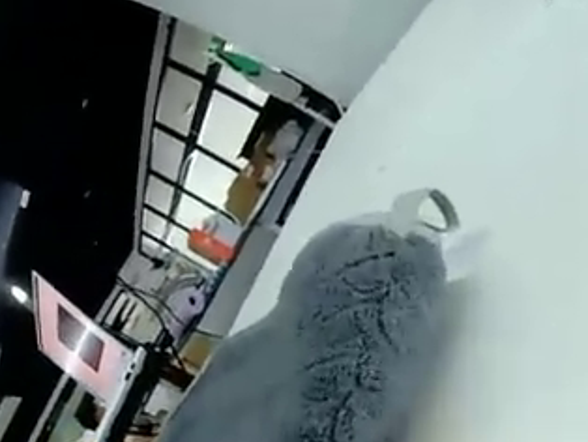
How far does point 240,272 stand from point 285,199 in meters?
0.535

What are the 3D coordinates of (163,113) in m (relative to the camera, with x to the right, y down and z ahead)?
(-1.482, -1.284, 4.305)

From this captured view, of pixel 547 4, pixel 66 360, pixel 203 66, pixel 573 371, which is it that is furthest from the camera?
pixel 203 66

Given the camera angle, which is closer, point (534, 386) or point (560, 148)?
point (534, 386)

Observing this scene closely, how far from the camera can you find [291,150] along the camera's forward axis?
2.686m

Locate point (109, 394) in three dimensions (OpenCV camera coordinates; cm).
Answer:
(-40.5, 37.4, 73.8)

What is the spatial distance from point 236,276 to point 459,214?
189.4 centimetres

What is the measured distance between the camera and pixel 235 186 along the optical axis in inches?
119.28

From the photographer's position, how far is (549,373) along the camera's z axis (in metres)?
0.091

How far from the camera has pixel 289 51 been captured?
2.568 metres

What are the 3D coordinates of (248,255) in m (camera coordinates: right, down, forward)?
(-0.245, 0.185, 2.098)

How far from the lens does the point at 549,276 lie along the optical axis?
0.114m

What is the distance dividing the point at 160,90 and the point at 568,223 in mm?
4473

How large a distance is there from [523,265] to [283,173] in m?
2.303

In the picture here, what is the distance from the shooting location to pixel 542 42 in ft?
0.634

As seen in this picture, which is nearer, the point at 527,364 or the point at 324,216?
the point at 527,364

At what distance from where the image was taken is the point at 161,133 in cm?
456.4

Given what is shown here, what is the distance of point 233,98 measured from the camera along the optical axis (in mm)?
3874

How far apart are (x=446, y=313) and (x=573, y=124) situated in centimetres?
10.3

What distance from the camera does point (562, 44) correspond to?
6.64 inches

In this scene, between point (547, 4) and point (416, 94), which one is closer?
point (547, 4)

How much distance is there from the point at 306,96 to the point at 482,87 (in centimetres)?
243.0

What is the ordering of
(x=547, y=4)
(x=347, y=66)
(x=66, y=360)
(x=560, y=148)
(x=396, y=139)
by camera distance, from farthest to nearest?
(x=347, y=66) > (x=66, y=360) > (x=396, y=139) > (x=547, y=4) > (x=560, y=148)
